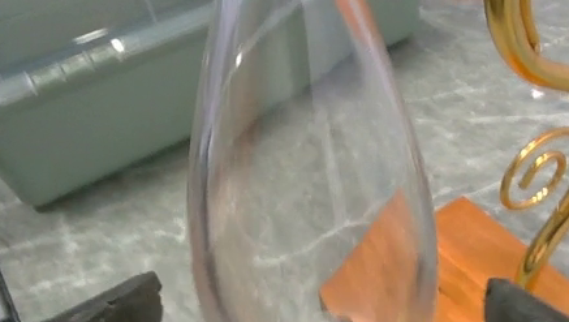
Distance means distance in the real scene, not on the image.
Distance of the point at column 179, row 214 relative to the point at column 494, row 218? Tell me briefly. 0.233 meters
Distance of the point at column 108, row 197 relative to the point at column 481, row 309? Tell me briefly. 0.306 meters
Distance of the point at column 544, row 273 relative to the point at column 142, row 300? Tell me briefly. 0.258 meters
